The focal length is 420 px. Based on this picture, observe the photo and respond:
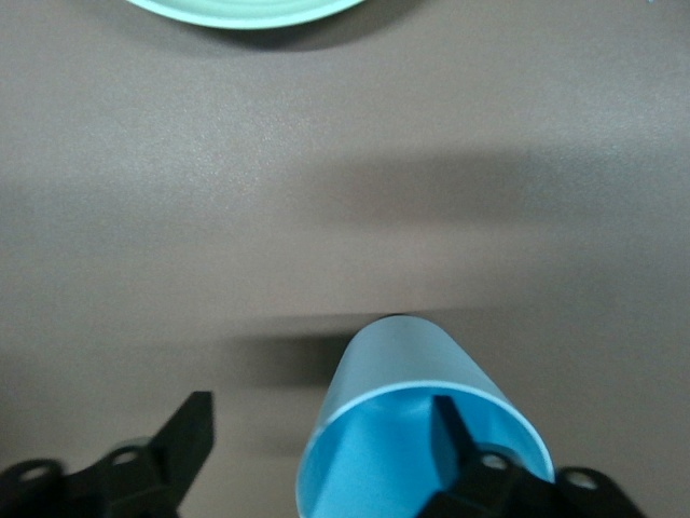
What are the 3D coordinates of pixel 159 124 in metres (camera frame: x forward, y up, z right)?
(0.180, 0.060, -0.082)

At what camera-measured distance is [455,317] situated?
0.197 metres

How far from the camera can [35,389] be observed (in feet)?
0.695

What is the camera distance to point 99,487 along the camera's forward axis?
100 mm

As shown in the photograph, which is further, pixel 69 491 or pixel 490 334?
pixel 490 334

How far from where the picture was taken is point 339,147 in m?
0.180

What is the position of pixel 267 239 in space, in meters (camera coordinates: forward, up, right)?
(0.191, 0.011, -0.037)

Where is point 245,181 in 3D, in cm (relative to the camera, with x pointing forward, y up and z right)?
(18.5, 3.6, -4.6)

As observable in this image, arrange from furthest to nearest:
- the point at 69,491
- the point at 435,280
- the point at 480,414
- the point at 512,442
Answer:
1. the point at 435,280
2. the point at 480,414
3. the point at 512,442
4. the point at 69,491

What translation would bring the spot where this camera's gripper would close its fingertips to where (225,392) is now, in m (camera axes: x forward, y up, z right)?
(0.045, -0.002, -0.051)

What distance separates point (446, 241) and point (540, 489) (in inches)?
4.24

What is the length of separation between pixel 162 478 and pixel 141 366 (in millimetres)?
117

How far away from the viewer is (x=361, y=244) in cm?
19.0

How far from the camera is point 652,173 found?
17.9cm

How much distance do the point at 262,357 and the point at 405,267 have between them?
82 mm

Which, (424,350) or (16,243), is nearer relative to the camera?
(424,350)

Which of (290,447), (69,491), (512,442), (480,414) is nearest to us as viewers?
(69,491)

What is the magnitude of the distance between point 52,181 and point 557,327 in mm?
243

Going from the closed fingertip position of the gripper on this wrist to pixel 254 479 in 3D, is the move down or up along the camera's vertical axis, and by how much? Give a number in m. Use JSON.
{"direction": "down", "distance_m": 0.052}

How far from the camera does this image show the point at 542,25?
16.7cm

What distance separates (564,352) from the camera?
199 mm

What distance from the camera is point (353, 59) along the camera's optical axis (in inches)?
6.77

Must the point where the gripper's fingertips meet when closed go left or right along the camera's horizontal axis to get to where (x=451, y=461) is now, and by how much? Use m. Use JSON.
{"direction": "right", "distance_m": 0.040}

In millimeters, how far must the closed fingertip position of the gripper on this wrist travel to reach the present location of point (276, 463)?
74

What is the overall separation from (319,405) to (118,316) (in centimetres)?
10.8

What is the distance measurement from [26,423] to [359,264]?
19.4cm

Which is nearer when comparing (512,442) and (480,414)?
(512,442)
